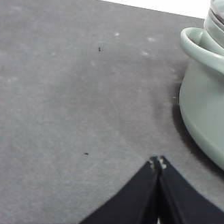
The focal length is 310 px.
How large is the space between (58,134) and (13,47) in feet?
0.677

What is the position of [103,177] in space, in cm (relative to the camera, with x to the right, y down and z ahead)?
(-0.7, 5.9, 28.5)

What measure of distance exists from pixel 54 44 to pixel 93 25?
0.123 m

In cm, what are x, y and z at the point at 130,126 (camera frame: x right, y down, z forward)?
(2.2, 1.6, 35.2)

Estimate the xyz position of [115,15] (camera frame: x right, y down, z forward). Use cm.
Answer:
(0.7, -20.6, 66.5)

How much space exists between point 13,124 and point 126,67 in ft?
0.659

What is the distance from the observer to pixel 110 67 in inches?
18.22

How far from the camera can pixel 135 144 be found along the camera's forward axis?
1.072ft

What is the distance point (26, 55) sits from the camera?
0.456 m

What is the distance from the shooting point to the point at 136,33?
23.63 inches

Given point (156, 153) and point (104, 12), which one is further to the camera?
point (104, 12)

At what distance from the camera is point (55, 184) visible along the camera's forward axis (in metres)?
0.273

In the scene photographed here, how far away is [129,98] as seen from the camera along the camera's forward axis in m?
0.399

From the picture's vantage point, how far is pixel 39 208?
0.253 m

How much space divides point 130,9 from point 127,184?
67.3cm

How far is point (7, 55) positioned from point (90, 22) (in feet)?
0.708

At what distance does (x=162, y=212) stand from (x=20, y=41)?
0.438 metres

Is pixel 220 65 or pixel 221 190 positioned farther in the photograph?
pixel 221 190

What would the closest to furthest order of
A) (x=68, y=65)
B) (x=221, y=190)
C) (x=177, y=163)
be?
(x=221, y=190) → (x=177, y=163) → (x=68, y=65)

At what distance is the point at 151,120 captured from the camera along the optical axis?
1.203ft

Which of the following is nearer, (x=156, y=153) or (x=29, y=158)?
(x=29, y=158)

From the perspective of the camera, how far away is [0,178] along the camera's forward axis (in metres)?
0.273

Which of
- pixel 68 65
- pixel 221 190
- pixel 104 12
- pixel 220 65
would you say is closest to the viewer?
pixel 220 65
